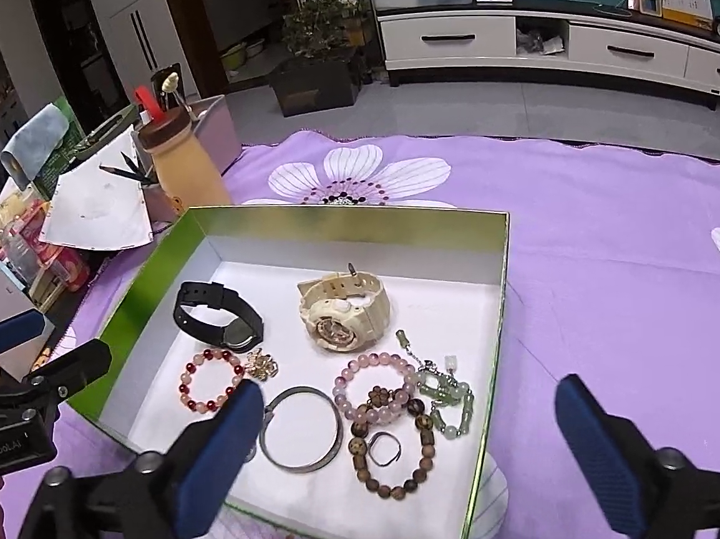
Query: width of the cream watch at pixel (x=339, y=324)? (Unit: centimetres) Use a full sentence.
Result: Side to side, the width of the cream watch at pixel (x=339, y=324) is about 6.0 centimetres.
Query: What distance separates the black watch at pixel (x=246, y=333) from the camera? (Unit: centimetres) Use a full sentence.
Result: The black watch at pixel (x=246, y=333) has a depth from the camera of 28.7 centimetres.
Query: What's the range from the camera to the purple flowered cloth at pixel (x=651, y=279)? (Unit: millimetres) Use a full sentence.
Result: The camera sees the purple flowered cloth at pixel (x=651, y=279) at a depth of 278 millimetres.
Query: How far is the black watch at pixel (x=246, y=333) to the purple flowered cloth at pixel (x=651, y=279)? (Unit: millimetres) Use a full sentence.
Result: The distance of the black watch at pixel (x=246, y=333) from the purple flowered cloth at pixel (x=651, y=279) is about 337 millimetres.
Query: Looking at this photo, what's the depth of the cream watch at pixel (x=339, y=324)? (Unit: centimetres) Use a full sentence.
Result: In this image, the depth of the cream watch at pixel (x=339, y=324) is roughly 25.6 centimetres.
